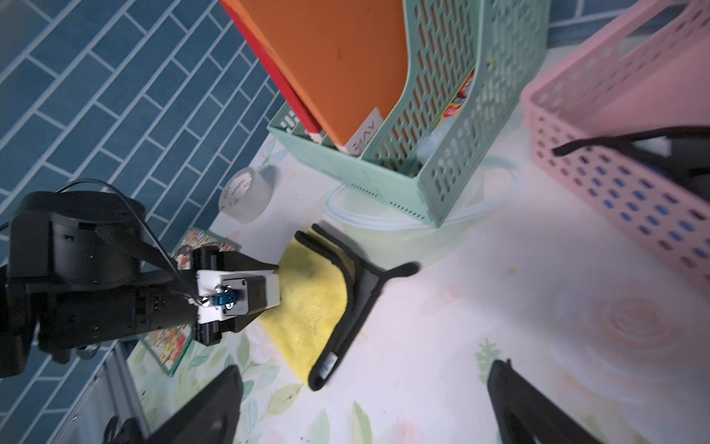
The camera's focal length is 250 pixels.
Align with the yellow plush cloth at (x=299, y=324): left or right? To bring the tool in line with the yellow plush cloth at (x=299, y=324), nudge it left.
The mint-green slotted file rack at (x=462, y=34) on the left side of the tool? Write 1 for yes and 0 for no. 0
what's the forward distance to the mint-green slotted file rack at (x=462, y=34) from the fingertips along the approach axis The forward offset of the mint-green slotted file rack at (x=462, y=34) from the gripper's fingertips along the approach axis is 12.7 in.
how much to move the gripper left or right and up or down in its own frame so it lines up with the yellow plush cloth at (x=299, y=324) The in-plane displacement from the gripper axis to the yellow plush cloth at (x=299, y=324) amounts to 3.1 in left and 6.4 in down.
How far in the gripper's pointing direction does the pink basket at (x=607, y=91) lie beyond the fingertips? Projected onto the approach axis, the distance from the fingertips to the pink basket at (x=607, y=91) comes to 8.6 in.
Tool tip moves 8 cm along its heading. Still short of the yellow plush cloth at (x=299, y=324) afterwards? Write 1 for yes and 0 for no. 1
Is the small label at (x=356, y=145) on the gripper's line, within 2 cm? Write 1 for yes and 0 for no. 0
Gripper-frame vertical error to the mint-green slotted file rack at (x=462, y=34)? The up/down offset of the mint-green slotted file rack at (x=462, y=34) from the tool axis, in the gripper frame, is 6.1 in up.
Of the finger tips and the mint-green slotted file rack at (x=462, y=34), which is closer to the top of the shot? The mint-green slotted file rack at (x=462, y=34) is closer to the top edge than the finger tips.
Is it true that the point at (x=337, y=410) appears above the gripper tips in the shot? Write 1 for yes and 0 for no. 0.
